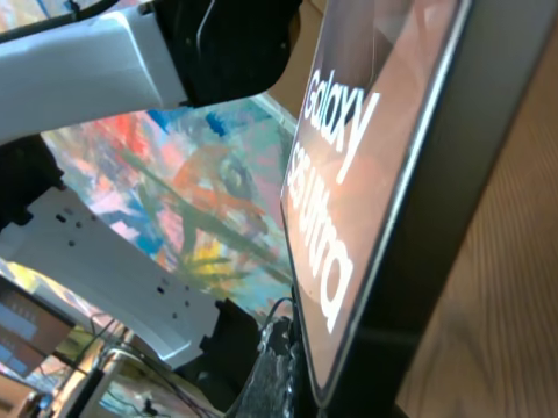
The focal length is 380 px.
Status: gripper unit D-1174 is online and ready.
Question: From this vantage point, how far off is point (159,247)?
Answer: about 131.4 cm

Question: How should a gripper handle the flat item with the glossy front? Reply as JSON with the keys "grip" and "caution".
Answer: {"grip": "Hold it gently by its dark side edges", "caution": "Avoid pressing hard on or scratching the glossy front"}

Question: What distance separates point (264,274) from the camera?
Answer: about 126.7 cm

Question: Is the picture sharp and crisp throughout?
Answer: No, the image is somewhat soft and grainy, with little fine detail in the background.

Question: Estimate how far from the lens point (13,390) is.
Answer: about 288.9 cm

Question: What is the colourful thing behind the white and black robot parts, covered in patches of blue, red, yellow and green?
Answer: An abstract painting

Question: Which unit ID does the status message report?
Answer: D-1174

